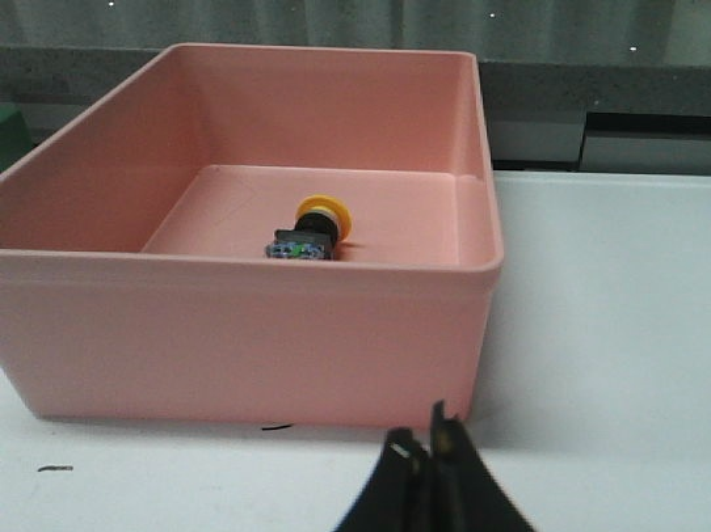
Input: Where should a robot be, right or left of the pink bin @ (248, 334), to push it away from the side edge of the picture it's nearest?
Output: left
Input: Trimming one side off the image so that the pink bin @ (248, 334) stays in, which side goes, the right or left?
Output: right
Input: Would you agree or disagree that, from the camera's view, the button @ (310, 232) is not on the gripper's left?
Output: disagree
